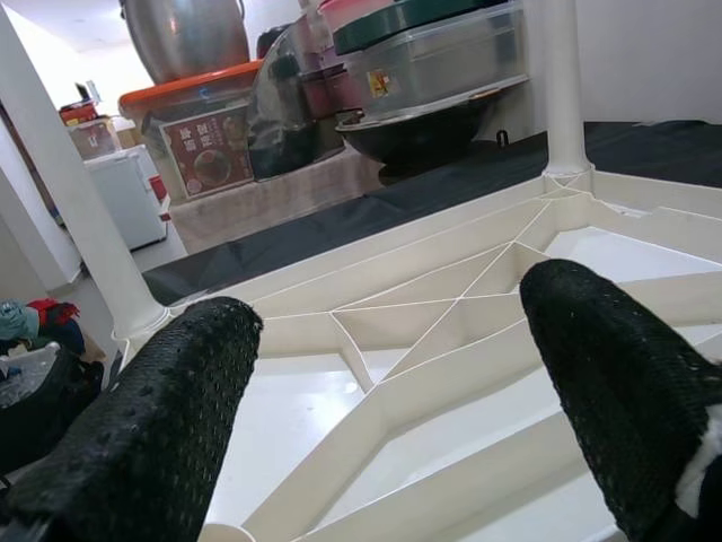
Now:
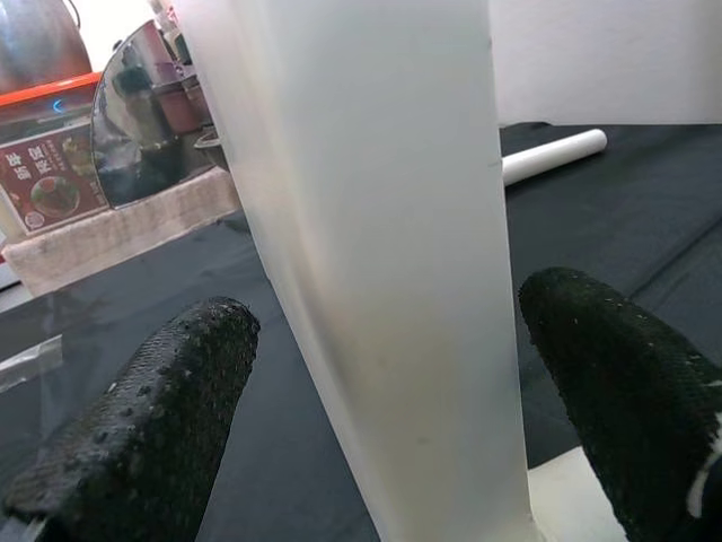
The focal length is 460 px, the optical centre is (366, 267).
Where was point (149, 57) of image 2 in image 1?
[300, 47]
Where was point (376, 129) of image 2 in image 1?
out of view
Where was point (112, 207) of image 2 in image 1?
[256, 180]
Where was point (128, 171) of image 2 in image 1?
[272, 148]
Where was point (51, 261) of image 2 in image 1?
[204, 222]
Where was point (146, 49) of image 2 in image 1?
[297, 40]
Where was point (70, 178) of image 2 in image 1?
[225, 153]
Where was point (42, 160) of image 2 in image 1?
[206, 136]
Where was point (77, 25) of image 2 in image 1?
[242, 18]
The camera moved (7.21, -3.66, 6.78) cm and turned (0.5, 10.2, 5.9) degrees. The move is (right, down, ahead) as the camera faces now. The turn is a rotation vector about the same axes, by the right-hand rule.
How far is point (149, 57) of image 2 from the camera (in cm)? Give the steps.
In image 1: (300, 47)
Lens distortion: small
Corrected for the turn = (300, 47) rotated by (-0.5, -10.2, -5.9) degrees = (190, 54)
Disparity in x = 190 − 149 = 41 px
Pixels from centre = 190 − 366 = -176 px
Depth = (focal length × move right − pixels from centre × move ahead) / disparity = (460 × 7.21 − (-176) × 6.78) / 41 = (3316.6 − (-1193.28)) / 41 = 4509.88 / 41 = 110.0 cm
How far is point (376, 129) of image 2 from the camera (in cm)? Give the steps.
In image 1: out of view, so can't triangulate
Depth by eye ≈ 7.4 cm
